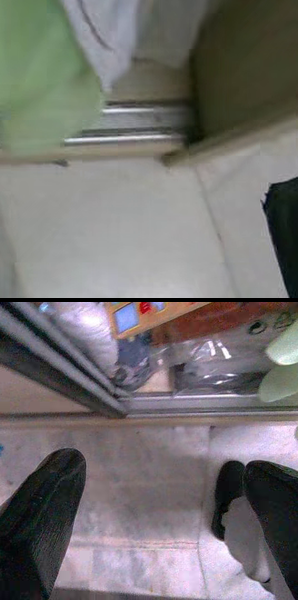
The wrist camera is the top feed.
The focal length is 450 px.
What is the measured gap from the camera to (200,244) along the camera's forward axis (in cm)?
70.5

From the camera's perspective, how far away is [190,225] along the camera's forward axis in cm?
70.4

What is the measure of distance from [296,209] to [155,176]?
606 millimetres

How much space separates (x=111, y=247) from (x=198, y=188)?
0.539 ft

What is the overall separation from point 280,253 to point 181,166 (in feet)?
1.999

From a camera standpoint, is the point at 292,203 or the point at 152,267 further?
the point at 152,267

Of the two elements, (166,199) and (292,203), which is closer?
(292,203)

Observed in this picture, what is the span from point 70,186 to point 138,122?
0.524 ft

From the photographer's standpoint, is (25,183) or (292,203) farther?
(25,183)

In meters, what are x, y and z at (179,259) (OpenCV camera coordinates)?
(0.045, 0.169, 0.692)

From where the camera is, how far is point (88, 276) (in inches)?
25.53

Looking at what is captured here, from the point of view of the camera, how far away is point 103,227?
0.664 meters

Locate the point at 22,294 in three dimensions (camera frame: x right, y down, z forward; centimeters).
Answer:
(-17.8, 20.6, 61.1)

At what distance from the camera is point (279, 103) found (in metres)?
0.411

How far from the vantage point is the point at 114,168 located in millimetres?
679

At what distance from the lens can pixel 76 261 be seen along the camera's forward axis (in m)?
0.646

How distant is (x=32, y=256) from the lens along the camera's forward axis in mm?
627

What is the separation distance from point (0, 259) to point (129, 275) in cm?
19.1

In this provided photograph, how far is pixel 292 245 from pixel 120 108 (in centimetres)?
48.0

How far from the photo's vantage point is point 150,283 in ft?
2.207

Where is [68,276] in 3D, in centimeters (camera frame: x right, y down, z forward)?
(-11.7, 18.6, 64.0)
